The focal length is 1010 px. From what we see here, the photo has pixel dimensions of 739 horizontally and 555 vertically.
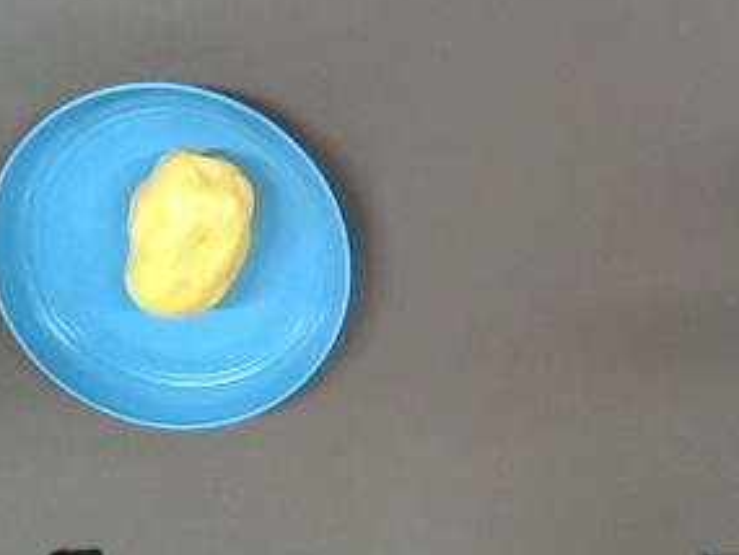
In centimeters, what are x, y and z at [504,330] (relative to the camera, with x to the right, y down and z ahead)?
(7.8, 3.0, 57.2)

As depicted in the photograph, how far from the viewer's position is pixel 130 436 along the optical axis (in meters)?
0.62

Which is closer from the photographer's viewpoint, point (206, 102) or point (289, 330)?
point (206, 102)

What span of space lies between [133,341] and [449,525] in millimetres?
216

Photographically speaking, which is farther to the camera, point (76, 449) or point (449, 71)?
point (76, 449)

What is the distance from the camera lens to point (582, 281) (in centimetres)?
55.8

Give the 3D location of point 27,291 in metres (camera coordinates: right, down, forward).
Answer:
(-0.189, 0.007, 0.585)

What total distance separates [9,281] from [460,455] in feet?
0.90

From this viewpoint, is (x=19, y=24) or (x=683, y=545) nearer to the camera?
(x=19, y=24)

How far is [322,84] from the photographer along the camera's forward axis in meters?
0.54

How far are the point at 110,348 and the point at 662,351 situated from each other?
316mm

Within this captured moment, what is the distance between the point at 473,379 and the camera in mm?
584

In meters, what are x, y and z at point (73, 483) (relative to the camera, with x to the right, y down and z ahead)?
(-0.175, 0.123, 0.633)

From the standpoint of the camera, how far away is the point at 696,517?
59.7cm

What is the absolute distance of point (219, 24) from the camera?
1.753 feet

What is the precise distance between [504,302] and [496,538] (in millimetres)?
152

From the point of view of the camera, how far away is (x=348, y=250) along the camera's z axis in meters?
0.54

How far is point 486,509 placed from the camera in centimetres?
61.0

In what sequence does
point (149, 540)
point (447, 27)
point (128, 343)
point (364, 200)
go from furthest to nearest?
point (149, 540) → point (128, 343) → point (364, 200) → point (447, 27)

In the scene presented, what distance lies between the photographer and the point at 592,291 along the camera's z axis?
559 mm

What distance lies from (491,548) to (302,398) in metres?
0.15

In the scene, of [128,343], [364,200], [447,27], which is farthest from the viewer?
[128,343]

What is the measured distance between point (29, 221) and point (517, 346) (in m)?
0.28
